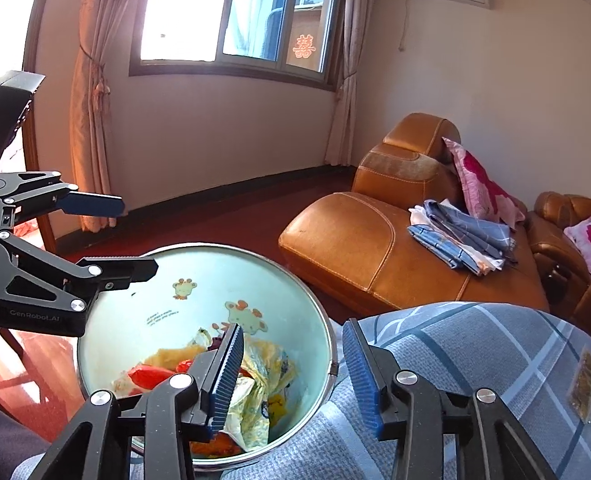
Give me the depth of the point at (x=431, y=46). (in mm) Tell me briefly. Approximately 1854 millimeters.
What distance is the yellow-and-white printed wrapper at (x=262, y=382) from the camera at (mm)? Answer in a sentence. It's 222 millimeters away.
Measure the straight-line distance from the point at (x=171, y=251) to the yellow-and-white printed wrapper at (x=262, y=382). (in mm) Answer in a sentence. I'd say 160 millimeters.
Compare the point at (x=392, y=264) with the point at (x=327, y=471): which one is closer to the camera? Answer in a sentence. The point at (x=327, y=471) is in front.
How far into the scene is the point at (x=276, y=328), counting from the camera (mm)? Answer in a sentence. The depth is 303 millimeters.
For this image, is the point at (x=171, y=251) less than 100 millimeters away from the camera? no
